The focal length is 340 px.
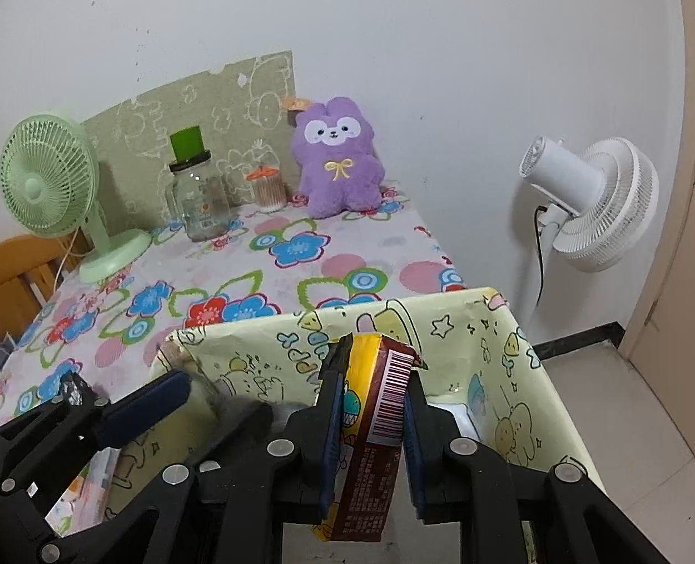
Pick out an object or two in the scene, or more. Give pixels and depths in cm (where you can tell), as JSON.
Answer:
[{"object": "white fan", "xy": [594, 203], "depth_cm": 49.5}, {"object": "purple plush toy", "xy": [336, 159], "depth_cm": 50.6}, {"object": "yellow packet", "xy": [377, 414], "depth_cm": 9.7}, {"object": "box", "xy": [456, 336], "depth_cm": 18.9}, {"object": "green fan", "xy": [46, 177]}]

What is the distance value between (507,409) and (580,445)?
0.054m

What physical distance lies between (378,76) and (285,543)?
66.4cm

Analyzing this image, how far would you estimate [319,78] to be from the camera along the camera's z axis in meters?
0.541

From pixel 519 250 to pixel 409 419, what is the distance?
2.675 ft

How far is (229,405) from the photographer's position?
0.206 m

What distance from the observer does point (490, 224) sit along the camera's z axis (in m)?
0.737

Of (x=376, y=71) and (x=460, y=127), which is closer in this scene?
(x=376, y=71)

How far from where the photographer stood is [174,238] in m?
0.580

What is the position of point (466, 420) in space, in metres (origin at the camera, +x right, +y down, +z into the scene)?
(0.078, 0.091, 0.203)

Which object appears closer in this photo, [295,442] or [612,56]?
[295,442]

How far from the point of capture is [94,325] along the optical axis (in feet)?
1.253

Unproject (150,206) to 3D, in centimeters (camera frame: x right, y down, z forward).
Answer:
(-41.9, -16.2, 63.0)

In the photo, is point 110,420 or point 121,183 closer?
point 110,420

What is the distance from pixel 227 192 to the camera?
63.8 cm

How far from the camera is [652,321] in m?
0.820

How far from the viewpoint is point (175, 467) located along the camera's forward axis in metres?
0.067

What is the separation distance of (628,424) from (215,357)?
123.3 centimetres
